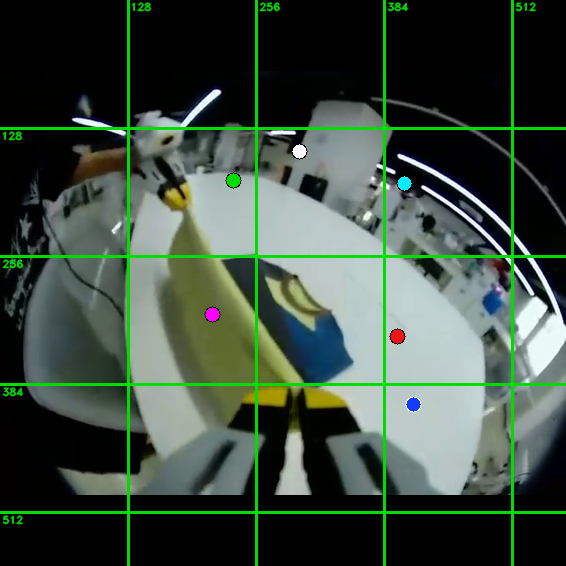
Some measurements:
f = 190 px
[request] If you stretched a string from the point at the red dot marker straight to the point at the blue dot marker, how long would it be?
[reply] roughly 18.2 cm
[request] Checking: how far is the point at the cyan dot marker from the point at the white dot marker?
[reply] The distance is about 396.9 cm.
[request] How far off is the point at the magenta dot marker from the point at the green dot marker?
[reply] Approximately 143.4 cm.
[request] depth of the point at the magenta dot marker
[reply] Depth: 16.5 cm.
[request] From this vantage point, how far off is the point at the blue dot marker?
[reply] It's 27.1 cm away.
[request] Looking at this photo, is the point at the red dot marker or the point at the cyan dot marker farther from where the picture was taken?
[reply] The point at the cyan dot marker is deeper.
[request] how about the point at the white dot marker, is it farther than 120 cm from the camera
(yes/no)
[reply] Yes.
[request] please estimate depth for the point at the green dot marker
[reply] Looks like 117.3 cm.
